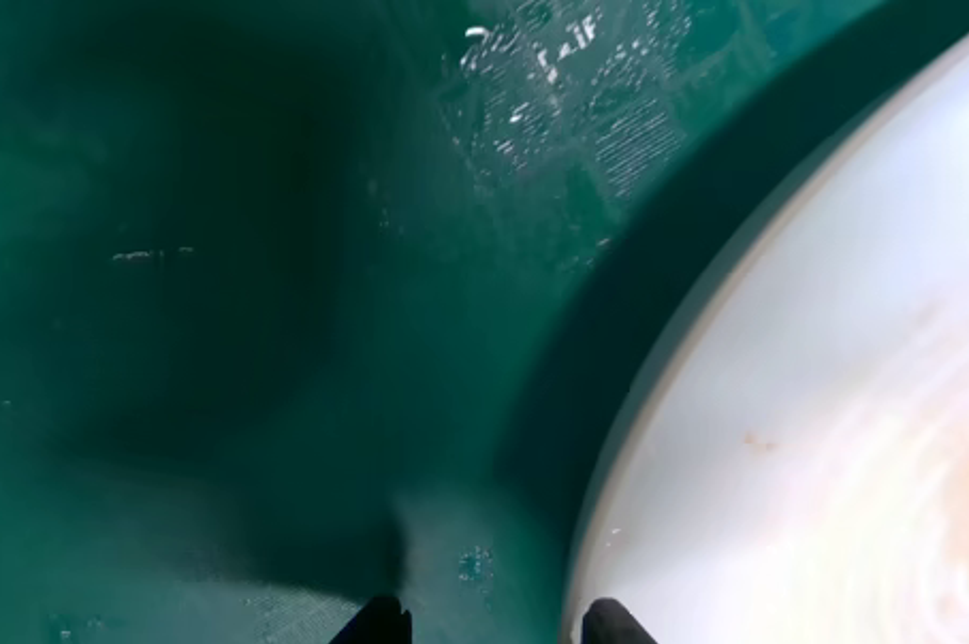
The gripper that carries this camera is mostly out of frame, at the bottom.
Q: Is the white plate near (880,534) beyond where the jaws end up after a 1.5 centimetres advance along their pointing direction?
A: Yes
Q: For the next grasp on the white plate, shift left or shift right?
A: right
